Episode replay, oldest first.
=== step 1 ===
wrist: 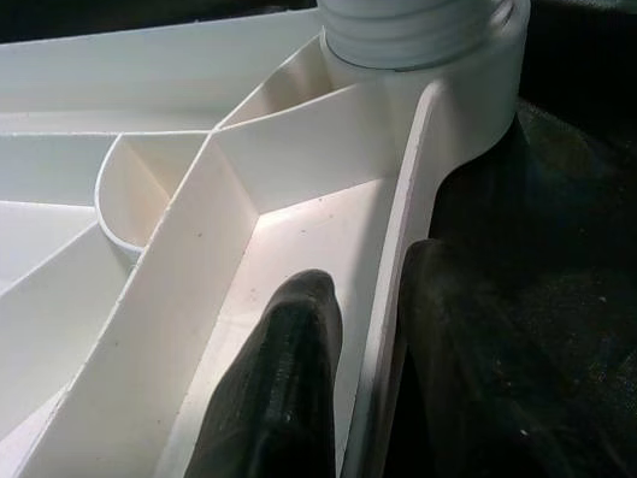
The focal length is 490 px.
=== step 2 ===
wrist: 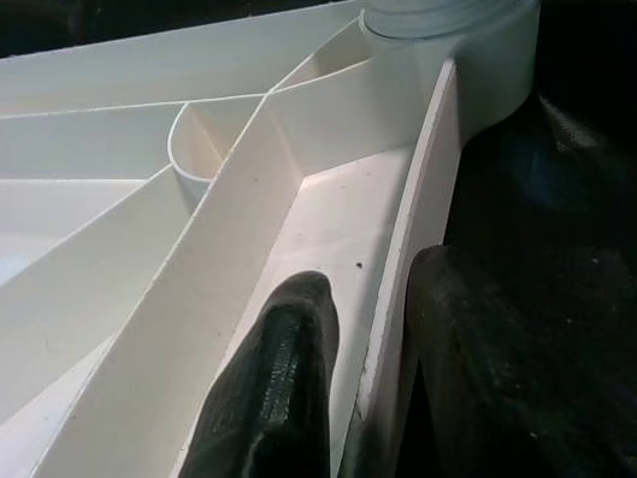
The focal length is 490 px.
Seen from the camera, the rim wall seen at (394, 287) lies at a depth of eight centimetres.
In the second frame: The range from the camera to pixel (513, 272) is twelve centimetres.
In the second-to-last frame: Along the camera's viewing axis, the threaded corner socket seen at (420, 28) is eleven centimetres out.
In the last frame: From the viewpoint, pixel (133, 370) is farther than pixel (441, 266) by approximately three centimetres.
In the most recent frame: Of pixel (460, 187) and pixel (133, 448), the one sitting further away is pixel (460, 187).
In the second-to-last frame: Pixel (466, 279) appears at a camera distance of eight centimetres.
